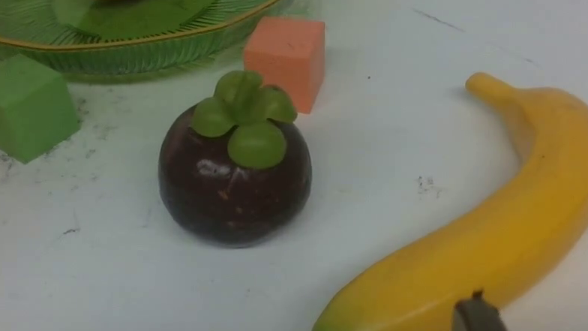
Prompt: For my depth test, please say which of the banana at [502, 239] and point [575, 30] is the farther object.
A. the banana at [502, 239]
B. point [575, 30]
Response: B

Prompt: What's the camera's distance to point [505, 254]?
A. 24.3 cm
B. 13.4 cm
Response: A

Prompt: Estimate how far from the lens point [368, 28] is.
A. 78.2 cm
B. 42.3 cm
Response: B

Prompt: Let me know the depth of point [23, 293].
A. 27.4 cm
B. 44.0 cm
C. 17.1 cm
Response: A

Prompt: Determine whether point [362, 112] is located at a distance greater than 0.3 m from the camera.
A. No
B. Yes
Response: B

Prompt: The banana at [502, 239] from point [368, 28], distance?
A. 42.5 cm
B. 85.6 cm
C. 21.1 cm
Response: C

